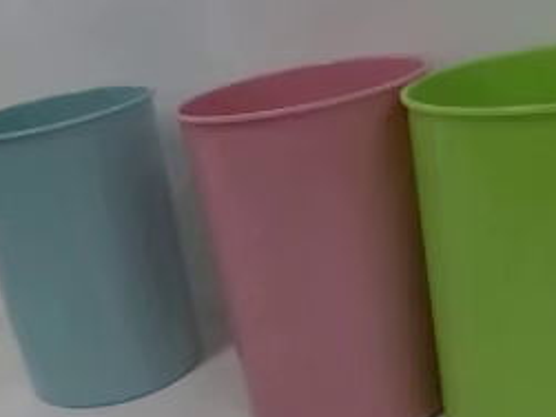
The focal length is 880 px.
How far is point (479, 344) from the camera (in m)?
0.45
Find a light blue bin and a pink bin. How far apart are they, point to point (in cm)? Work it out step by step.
Light blue bin: pixel (76, 225), depth ≈ 60.2 cm
Pink bin: pixel (313, 214), depth ≈ 48.0 cm
Offset in the image plane ≈ 15.1 cm
Depth offset = 60.2 - 48.0 = 12.2 cm
Straight-line distance = √(offset in the image plane² + depth offset²) = √(15.1² + 12.2²) = 19.4 cm
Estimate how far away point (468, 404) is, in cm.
47.8
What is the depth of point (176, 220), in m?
0.70
